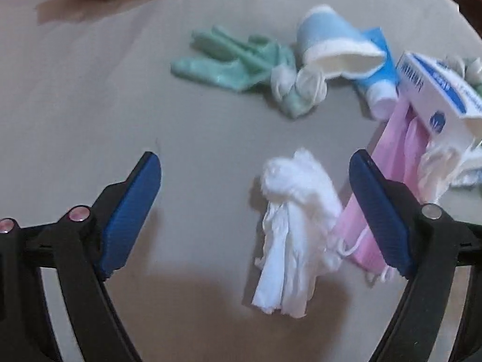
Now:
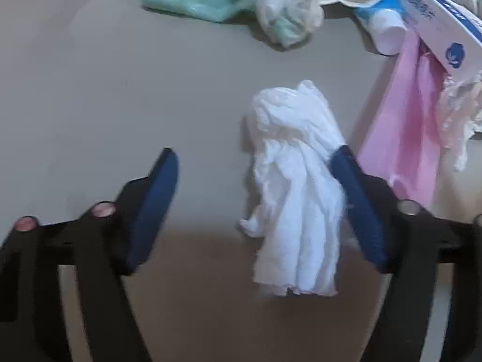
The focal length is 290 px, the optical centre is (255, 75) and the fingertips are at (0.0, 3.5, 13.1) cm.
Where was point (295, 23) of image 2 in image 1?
[303, 98]
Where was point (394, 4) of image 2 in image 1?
[390, 72]
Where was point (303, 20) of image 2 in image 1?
[310, 95]
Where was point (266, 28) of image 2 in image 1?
[279, 100]
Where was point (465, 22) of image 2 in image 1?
[449, 91]
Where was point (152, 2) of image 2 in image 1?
[181, 71]
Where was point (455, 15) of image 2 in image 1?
[441, 85]
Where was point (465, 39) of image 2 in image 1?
[446, 109]
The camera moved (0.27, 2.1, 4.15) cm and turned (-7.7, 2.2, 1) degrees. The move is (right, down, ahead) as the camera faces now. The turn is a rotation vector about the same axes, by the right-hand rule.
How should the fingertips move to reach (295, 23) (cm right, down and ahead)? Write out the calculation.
Same point in image 1: (303, 98)
Lens distortion: small
Corrected for the turn = (303, 98) rotated by (7.7, -2.2, -1) degrees = (292, 58)
Disparity in y = 58 - 23 = 35 px
Pixels from centre = 58 - 75 = -17 px
Depth = (focal length * move down - pixels from centre * move ahead) / disparity = (290 * 2.1 - (-17) * 4.15) / 35 = (609 - (-70.55)) / 35 = 679.55 / 35 = 19.4 cm
Right of the camera = (x - centre x) * depth / focal length = (295 - 255) * 19.4 / 290 = 2.7 cm
Down from the camera = (y - centre y) * depth / focal length = (23 - 75) * 19.4 / 290 = -3.5 cm
Offset = (right, down, depth) - fingertips = (2.7, -3.5, 19.4) - (0.0, 3.5, 13.1) = (2.7, -7.0, 6.3) cm
Is that point where the fingertips would close? no
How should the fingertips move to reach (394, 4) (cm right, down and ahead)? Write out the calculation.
Same point in image 1: (390, 72)
Lens distortion: too large to triangulate
Depth ~ 22.0 cm
Right of the camera ~ 11.7 cm
Down from the camera ~ -6.1 cm
Offset = (right, down, depth) - fingertips = (11.7, -6.1, 22.0) - (0.0, 3.5, 13.1) = (11.7, -9.6, 8.9) cm
Is that point where the fingertips would close? no
